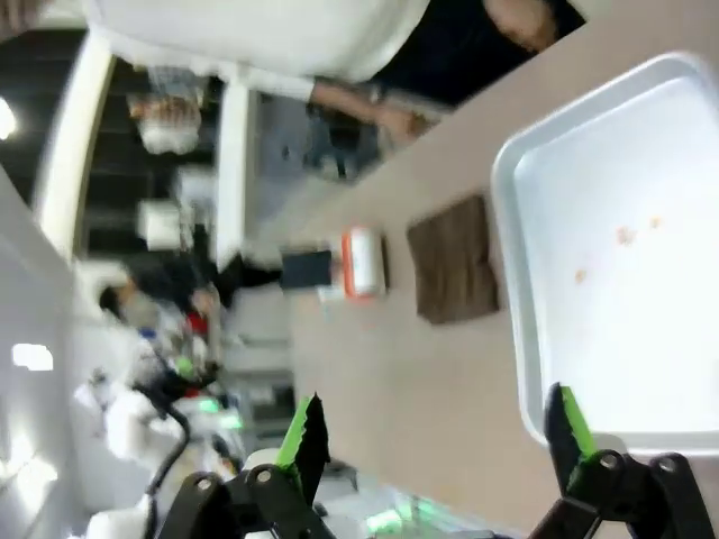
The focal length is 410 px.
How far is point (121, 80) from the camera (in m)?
4.626
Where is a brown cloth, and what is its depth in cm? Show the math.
Pixel: (455, 280)
Endpoints: (444, 211), (460, 321)
Apparent span = √((460 − 444)² + (321 − 211)²) = 111 px
Physical span ≈ 15.4 cm
Distance from the camera = focal length × physical span ÷ apparent span = 410 × 15.4 ÷ 111 = 56.9 cm
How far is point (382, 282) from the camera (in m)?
0.682
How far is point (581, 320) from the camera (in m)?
0.377
